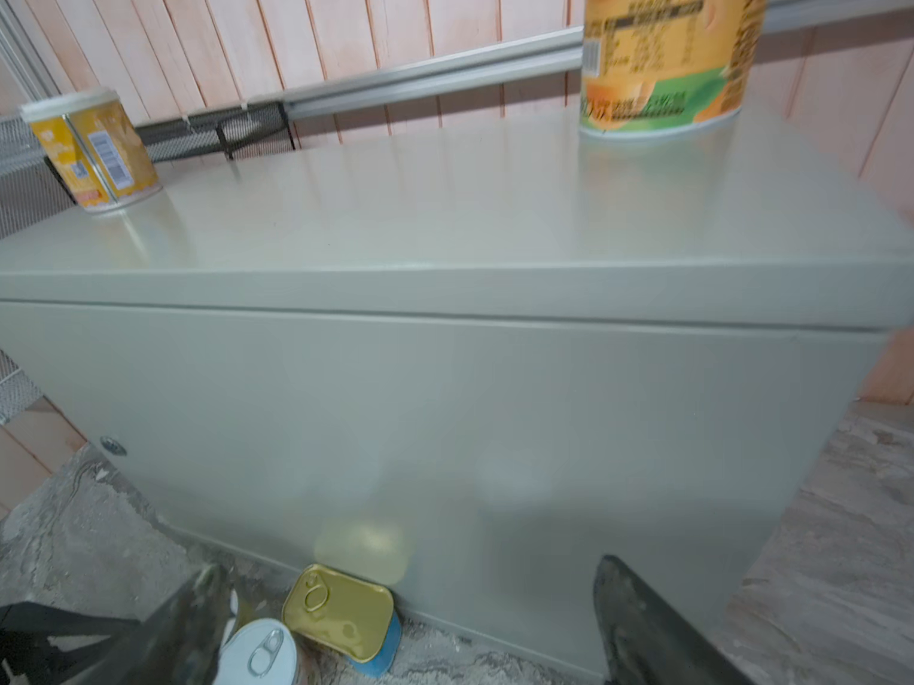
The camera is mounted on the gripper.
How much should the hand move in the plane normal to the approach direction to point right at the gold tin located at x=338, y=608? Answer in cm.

It's 6 cm to the left and 26 cm down.

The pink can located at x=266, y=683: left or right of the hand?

That's left.

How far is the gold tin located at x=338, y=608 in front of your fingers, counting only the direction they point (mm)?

About 160 mm, forward only.

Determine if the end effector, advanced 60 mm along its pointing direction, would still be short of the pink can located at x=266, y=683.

yes

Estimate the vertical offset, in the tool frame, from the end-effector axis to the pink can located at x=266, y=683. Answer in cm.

In the gripper frame, the vertical correction needed to align with the pink can located at x=266, y=683 is 27 cm down.

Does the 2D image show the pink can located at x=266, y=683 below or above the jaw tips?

In the 2D image, the pink can located at x=266, y=683 is below the jaw tips.

